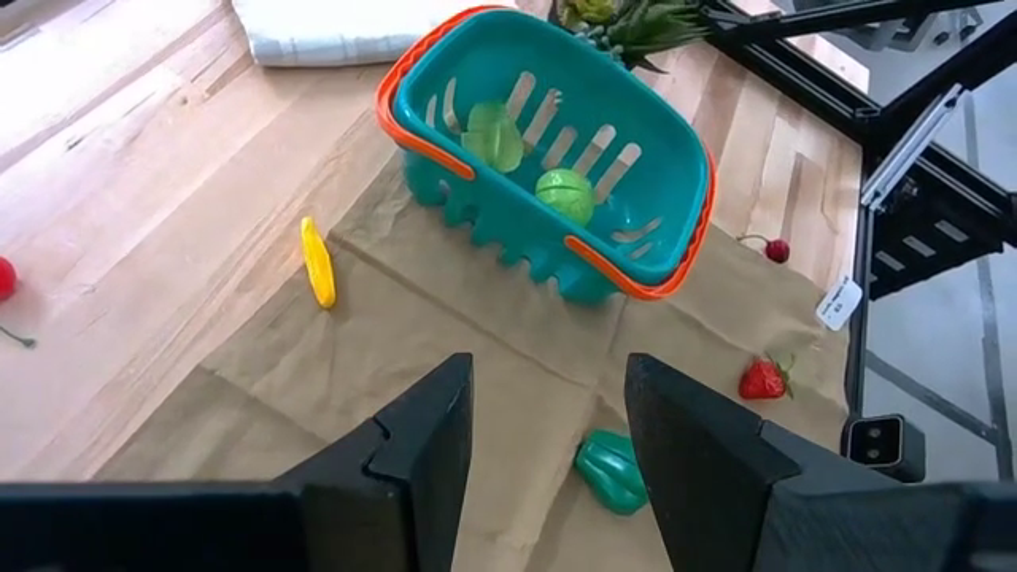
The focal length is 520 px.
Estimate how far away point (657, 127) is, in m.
0.404
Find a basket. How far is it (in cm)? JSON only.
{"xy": [601, 127], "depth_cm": 42.5}
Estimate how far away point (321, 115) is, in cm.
40.1
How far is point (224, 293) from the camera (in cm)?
32.2
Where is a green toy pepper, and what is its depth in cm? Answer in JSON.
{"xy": [606, 458], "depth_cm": 33.6}
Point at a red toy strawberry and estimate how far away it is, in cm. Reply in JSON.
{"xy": [765, 383], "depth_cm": 41.3}
